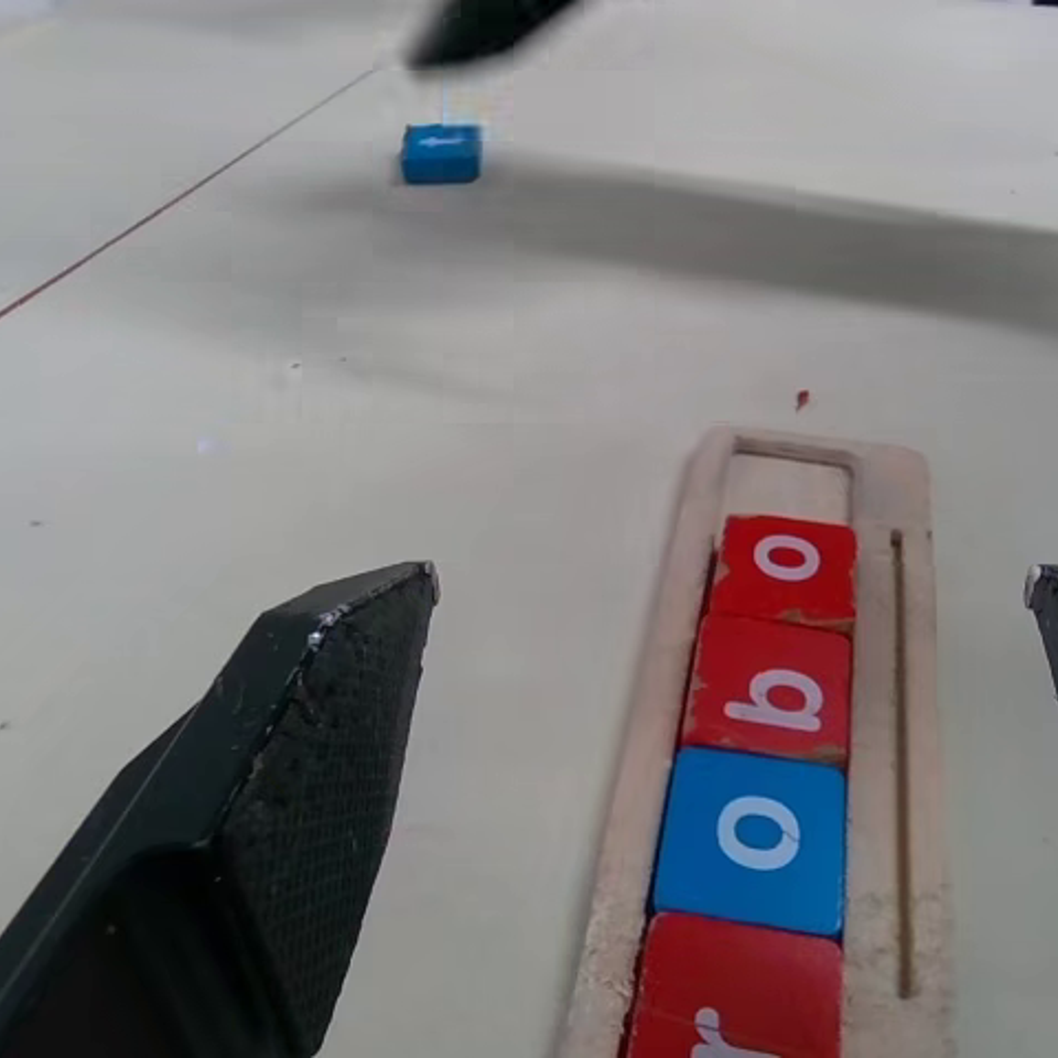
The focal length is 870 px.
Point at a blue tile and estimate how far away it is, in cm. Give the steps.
Position in the image: (441, 150)
Opposite edges: (400, 154), (481, 154)
Size in the image = 481 − 400 = 81 px
Actual size ≈ 3.2 cm
Distance = focal length × actual size ÷ size in the image = 870 × 3.2 ÷ 81 = 34.4 cm
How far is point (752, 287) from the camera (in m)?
0.30
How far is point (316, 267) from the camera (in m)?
0.30
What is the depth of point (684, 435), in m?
0.24
